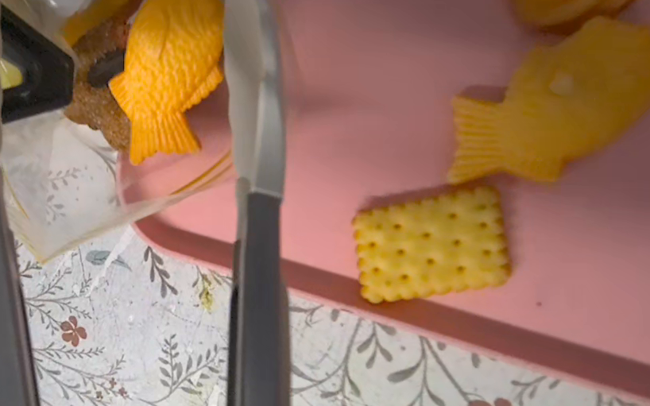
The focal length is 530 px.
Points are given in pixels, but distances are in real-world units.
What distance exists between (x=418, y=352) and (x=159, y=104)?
13.0 cm

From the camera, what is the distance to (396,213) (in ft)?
0.689

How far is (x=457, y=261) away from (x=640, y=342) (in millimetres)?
60

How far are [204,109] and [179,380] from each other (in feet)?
0.363

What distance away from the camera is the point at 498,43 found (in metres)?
0.218

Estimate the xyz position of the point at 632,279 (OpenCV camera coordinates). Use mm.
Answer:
(93, 26, 209)

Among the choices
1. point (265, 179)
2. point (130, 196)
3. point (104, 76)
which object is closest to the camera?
point (265, 179)

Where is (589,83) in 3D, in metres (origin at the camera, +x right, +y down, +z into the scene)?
(0.073, -0.030, 0.199)

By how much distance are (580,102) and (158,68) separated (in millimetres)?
132

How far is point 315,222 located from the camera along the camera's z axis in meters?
0.221

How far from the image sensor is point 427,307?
0.698 ft

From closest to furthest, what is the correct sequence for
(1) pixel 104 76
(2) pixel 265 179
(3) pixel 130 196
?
(2) pixel 265 179 → (1) pixel 104 76 → (3) pixel 130 196

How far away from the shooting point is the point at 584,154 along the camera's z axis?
0.203 metres

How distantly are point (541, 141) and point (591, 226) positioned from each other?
0.033 metres

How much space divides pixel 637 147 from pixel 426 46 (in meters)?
0.071

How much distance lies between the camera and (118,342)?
23.0cm

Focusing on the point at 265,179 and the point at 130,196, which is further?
the point at 130,196

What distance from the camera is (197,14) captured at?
7.43 inches

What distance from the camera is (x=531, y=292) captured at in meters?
0.212

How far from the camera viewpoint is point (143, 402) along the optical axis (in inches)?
8.94

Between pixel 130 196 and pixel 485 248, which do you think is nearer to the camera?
pixel 485 248

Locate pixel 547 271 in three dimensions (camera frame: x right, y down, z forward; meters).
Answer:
(0.070, 0.024, 0.211)

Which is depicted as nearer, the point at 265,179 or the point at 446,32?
the point at 265,179
